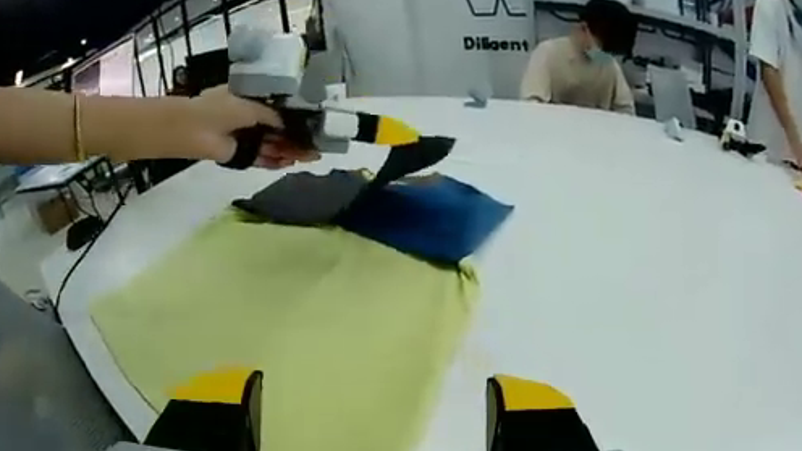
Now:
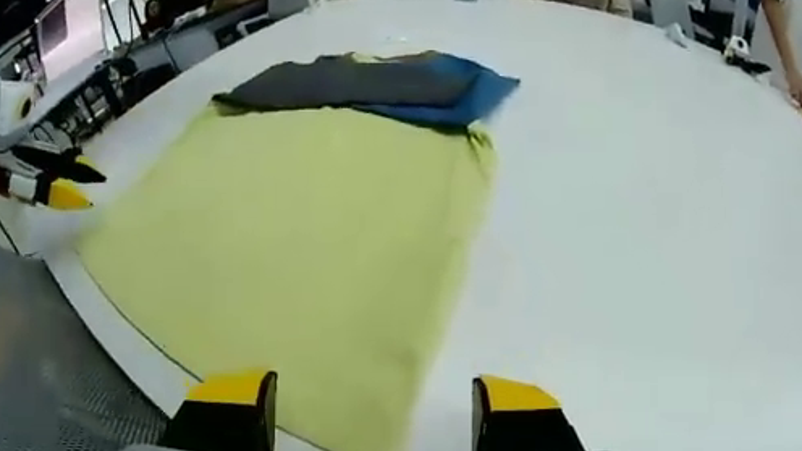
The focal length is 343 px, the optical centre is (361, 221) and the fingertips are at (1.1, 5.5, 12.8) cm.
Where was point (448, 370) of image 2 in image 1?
out of view
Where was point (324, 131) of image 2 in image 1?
[329, 252]
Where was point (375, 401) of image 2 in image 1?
out of view
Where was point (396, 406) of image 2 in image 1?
out of view
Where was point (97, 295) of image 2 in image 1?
[108, 359]
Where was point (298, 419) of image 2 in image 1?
out of view
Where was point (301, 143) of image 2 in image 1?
[309, 263]
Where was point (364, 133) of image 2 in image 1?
[365, 260]
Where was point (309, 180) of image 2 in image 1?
[313, 301]
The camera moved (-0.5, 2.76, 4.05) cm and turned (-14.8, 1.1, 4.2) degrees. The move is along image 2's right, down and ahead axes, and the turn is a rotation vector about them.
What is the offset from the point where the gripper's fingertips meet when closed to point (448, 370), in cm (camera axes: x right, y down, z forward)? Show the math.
Same point in image 1: out of view, so can't triangulate
Depth by eye ~ 14.3 cm
Right of the camera ~ 4.0 cm
Down from the camera ~ 6.8 cm
From the fingertips = (right, down, depth) - fingertips = (4.0, 6.8, 14.3) - (1.1, 5.5, 12.8) = (2.9, 1.3, 1.5) cm
Is that point where the fingertips would close? no
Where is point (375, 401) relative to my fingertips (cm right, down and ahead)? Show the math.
Same point in image 1: out of view, so can't triangulate
Depth by eye ~ 13.8 cm
Right of the camera ~ 0.6 cm
Down from the camera ~ 8.0 cm
From the fingertips = (right, down, depth) - fingertips = (0.6, 8.0, 13.8) - (1.1, 5.5, 12.8) = (-0.5, 2.5, 1.0) cm
Is that point where the fingertips would close? no
